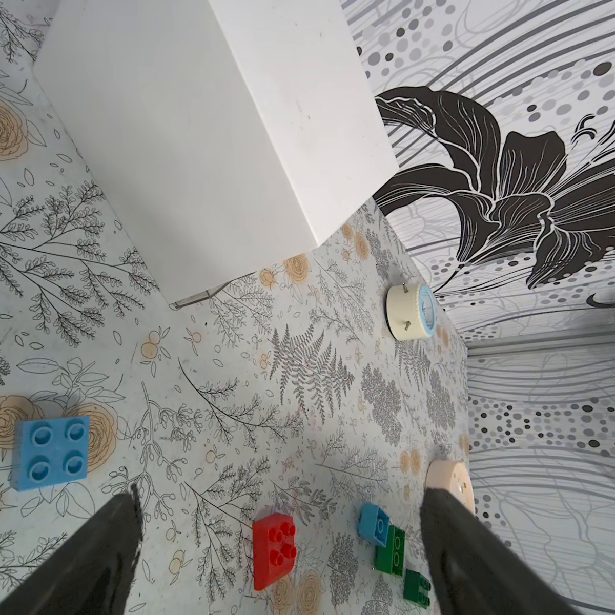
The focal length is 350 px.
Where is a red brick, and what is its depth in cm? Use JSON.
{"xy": [274, 548], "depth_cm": 28.7}
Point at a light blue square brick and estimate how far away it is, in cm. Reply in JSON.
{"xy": [51, 452], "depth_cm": 18.4}
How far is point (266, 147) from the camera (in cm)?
16.3
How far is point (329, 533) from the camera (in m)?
0.365
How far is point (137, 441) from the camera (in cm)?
23.6
